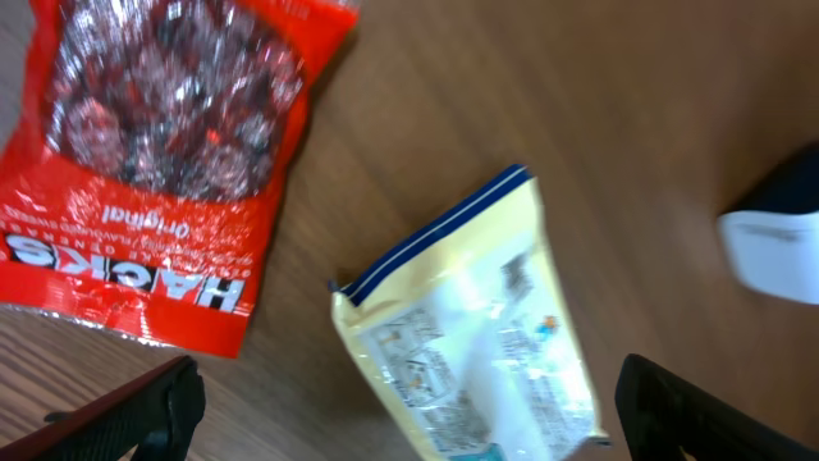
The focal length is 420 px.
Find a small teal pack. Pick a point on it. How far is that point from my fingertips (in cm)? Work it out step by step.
Where the fingertips would meet: pixel (406, 378), depth ≈ 9.5 cm
Small teal pack: pixel (453, 320), depth ≈ 21.8 cm
Forward = object depth − fingertip depth = 21.8 − 9.5 = 12.3 cm
Right of the fingertips ≈ 2.3 cm
Down from the fingertips ≈ 1.3 cm
Distance = √(forward² + right² + down²) = √(12.3² + 2.3² + 1.3²) = 12.6 cm
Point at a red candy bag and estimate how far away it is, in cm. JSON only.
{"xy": [155, 140], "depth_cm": 15.1}
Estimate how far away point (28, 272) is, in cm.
16.3
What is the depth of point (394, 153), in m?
0.22
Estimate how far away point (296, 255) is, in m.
0.21
